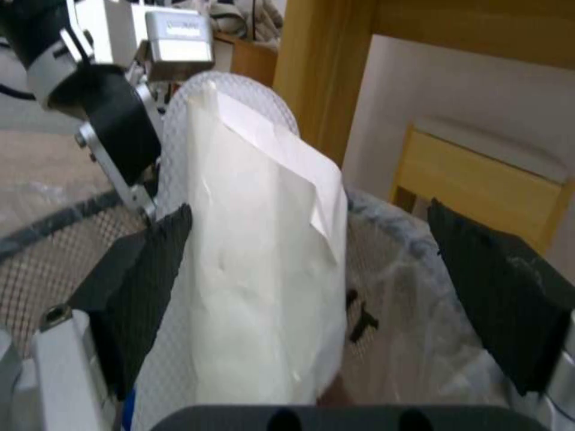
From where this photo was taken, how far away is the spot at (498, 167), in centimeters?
About 65.6 cm.
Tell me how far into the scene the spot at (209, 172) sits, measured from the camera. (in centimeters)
About 13.0 cm.
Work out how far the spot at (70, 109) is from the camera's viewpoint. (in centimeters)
About 17.7 cm.
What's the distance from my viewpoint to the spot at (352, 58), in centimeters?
About 97.5 cm.
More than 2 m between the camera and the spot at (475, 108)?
No.
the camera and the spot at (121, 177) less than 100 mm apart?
No.
